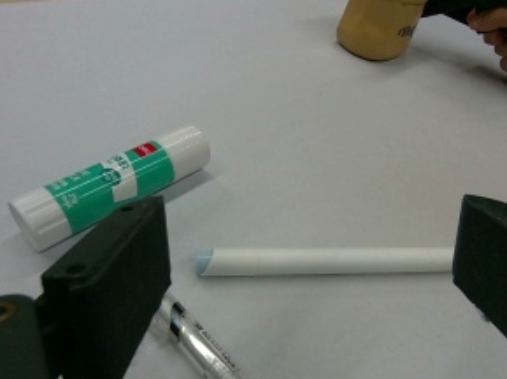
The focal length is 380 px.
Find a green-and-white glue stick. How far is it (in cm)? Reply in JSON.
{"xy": [58, 209], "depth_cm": 16.1}
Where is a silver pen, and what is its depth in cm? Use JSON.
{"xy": [174, 325], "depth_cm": 14.8}
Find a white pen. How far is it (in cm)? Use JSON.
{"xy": [221, 262], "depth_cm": 17.2}
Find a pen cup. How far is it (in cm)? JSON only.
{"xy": [376, 27], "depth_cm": 37.2}
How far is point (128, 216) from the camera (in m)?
0.08
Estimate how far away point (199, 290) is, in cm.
17.0
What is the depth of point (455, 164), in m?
0.28
